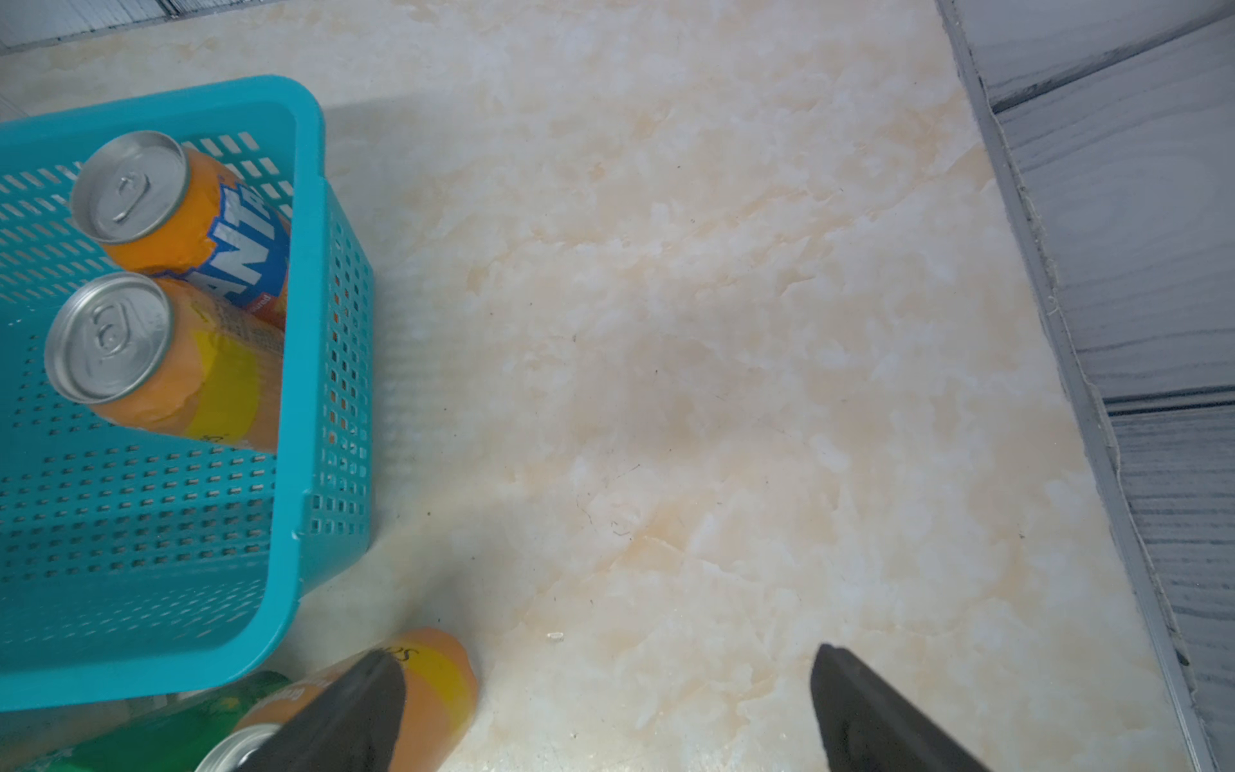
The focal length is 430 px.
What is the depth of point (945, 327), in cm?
26.6
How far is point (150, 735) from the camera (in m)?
0.184
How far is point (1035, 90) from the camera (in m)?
0.294
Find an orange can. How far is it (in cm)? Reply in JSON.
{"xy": [152, 352], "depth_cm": 17.8}
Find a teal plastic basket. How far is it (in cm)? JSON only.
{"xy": [161, 558], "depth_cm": 27.6}
